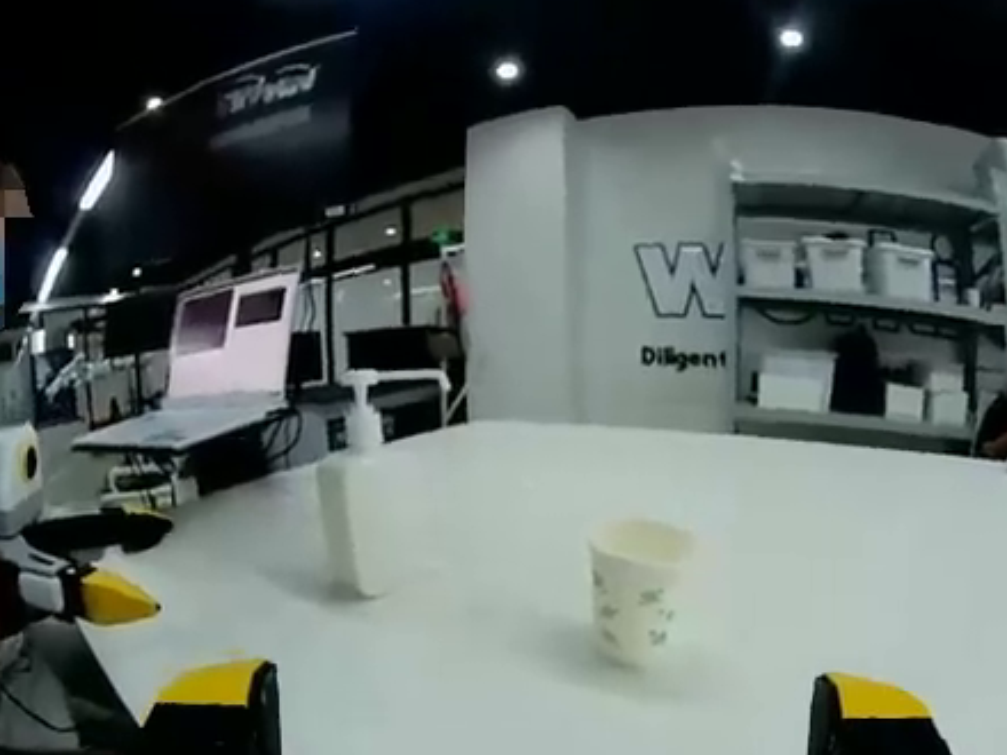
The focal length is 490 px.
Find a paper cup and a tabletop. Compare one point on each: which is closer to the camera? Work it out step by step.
Paper cup: pixel (637, 591), depth ≈ 27.6 cm
Tabletop: pixel (868, 595), depth ≈ 33.5 cm
Depths: 27.6 < 33.5
Closer to the camera: paper cup
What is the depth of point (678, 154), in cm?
264.2
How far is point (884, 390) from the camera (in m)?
2.207
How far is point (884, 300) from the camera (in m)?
1.752
